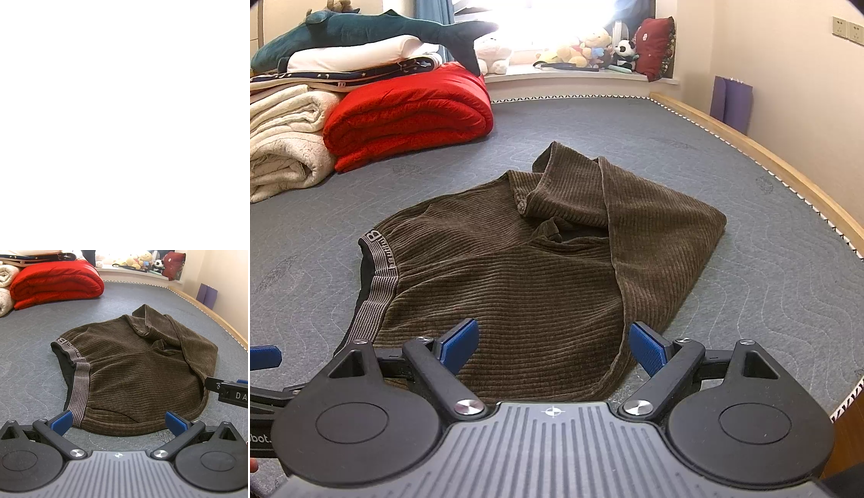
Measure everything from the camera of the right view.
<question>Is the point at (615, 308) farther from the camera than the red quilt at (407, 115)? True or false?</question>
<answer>false</answer>
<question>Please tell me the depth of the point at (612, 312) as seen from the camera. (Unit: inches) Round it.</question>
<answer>about 15 inches</answer>
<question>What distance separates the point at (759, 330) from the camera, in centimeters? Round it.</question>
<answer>about 35 centimeters</answer>
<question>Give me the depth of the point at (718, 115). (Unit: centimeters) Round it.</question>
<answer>about 112 centimeters</answer>
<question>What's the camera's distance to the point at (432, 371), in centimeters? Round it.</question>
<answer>about 7 centimeters</answer>
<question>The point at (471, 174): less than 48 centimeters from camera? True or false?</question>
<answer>false</answer>
